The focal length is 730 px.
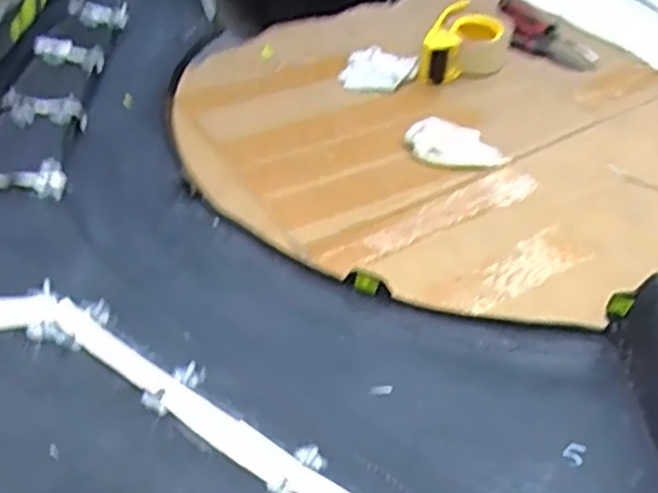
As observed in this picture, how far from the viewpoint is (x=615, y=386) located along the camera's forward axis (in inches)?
25.14

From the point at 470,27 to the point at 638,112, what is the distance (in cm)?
24.5

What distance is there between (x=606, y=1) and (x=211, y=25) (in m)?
0.64

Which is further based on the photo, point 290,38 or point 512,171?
point 290,38

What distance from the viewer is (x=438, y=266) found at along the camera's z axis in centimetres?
73.7

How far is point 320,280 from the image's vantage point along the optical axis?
0.72m

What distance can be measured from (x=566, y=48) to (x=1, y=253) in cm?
83.0

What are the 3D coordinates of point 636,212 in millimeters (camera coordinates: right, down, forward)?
(327, -35, 792)

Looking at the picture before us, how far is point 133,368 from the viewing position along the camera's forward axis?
58.8 cm

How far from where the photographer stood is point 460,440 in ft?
1.95

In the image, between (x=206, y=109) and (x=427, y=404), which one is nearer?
(x=427, y=404)

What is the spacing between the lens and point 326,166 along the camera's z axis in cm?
86.8

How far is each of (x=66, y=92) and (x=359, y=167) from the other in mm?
349

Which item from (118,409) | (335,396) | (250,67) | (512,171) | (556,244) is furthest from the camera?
(250,67)

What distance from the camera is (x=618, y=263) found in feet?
2.42

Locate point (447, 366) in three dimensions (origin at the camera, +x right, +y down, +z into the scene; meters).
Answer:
(0.106, 0.107, 0.652)

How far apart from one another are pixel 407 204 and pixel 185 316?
0.30 metres

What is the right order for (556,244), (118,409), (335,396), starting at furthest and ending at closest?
(556,244)
(335,396)
(118,409)

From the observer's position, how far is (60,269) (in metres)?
0.64

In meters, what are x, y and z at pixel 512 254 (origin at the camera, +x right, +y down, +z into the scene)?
(0.187, 0.008, 0.755)

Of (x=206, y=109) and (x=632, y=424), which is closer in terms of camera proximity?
(x=632, y=424)

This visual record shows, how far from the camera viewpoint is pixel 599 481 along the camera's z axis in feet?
1.86

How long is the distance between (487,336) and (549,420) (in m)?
0.10
